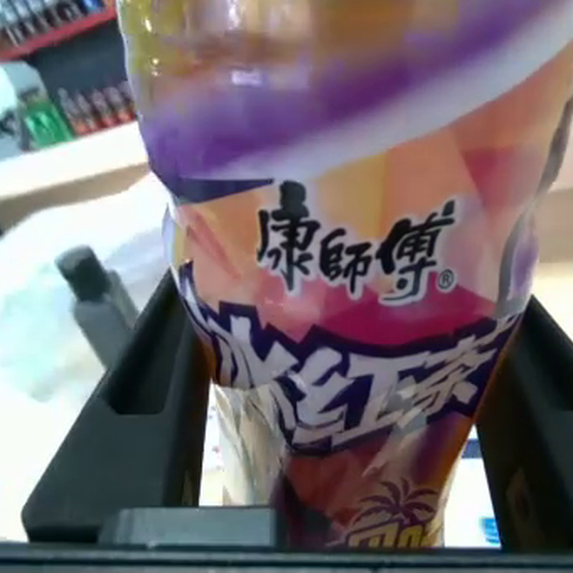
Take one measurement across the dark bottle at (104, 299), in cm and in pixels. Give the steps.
True span ≈ 4.4 cm
Opposite edges: (75, 316), (123, 289)
Apparent span = √((123 - 75)² + (316 - 289)²) = 55 px
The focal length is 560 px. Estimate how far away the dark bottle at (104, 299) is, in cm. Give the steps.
Depth = focal length × true span / apparent span = 560 × 4.4 / 55 = 44.8 cm
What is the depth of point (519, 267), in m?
0.07
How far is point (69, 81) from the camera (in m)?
2.20
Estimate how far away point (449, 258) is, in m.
0.07
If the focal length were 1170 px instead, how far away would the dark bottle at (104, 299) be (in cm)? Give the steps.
Depth = focal length × true span / apparent span = 1170 × 4.4 / 55 = 93.6 cm
